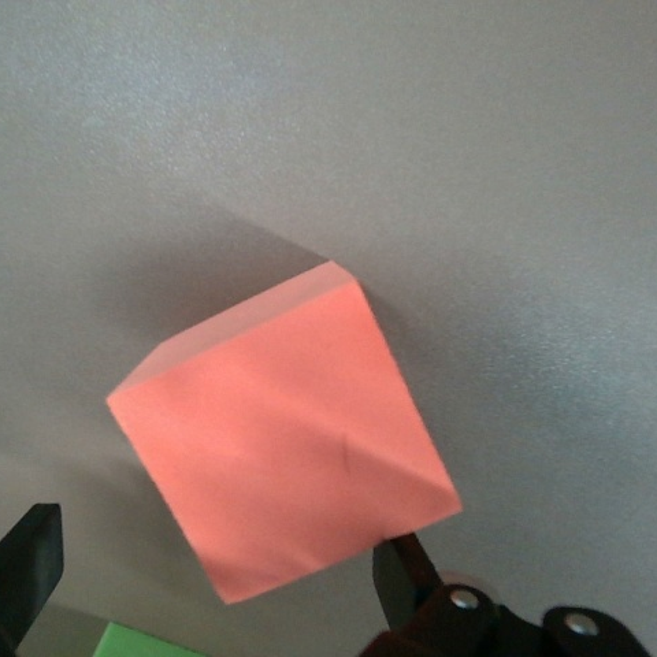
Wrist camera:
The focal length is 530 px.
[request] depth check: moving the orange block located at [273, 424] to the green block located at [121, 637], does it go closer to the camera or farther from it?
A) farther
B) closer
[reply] A
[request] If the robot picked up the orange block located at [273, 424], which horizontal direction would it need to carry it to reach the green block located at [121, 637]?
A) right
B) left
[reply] B
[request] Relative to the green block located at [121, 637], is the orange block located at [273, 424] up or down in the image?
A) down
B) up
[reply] B
